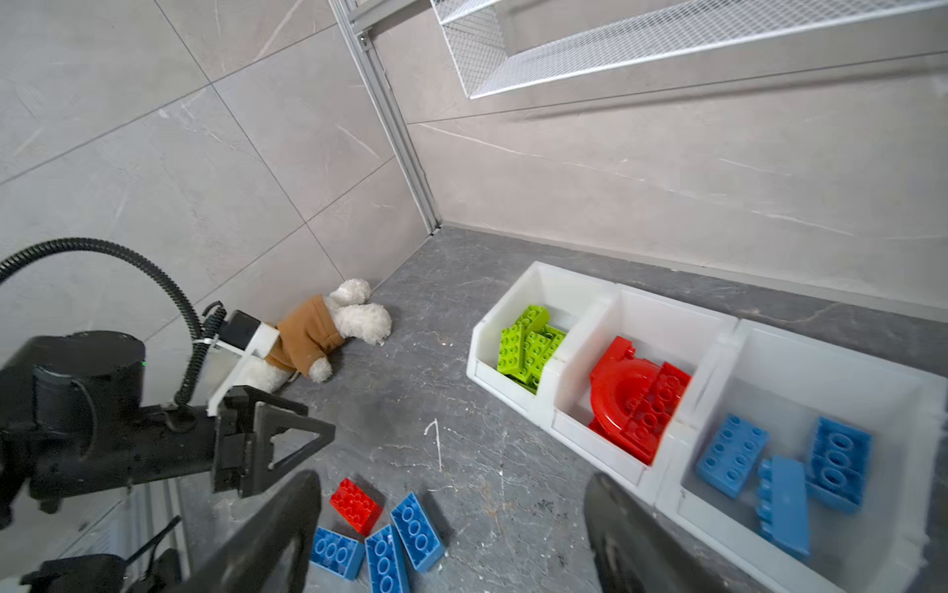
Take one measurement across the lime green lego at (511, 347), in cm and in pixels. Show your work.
True size ≈ 6.4 cm
Edges: (510, 373), (512, 326)
Size in the image = sqrt((512 - 510)^2 + (373 - 326)^2) = 47 px
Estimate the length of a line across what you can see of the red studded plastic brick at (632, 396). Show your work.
True size ≈ 9.3 cm
Edges: (609, 438), (653, 362)
Size in the image = sqrt((653 - 609)^2 + (438 - 362)^2) = 88 px
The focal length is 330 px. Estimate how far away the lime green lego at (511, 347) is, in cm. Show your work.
Depth = focal length * true size / size in the image = 330 * 6.4 / 47 = 44.9 cm
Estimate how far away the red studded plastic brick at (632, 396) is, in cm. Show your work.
Depth = focal length * true size / size in the image = 330 * 9.3 / 88 = 34.9 cm
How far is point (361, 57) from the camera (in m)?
0.684
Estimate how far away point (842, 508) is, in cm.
25.5
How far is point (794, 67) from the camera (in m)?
0.319
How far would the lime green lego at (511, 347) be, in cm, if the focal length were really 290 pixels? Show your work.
Depth = focal length * true size / size in the image = 290 * 6.4 / 47 = 39.5 cm
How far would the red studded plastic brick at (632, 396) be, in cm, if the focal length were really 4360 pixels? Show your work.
Depth = focal length * true size / size in the image = 4360 * 9.3 / 88 = 460.8 cm
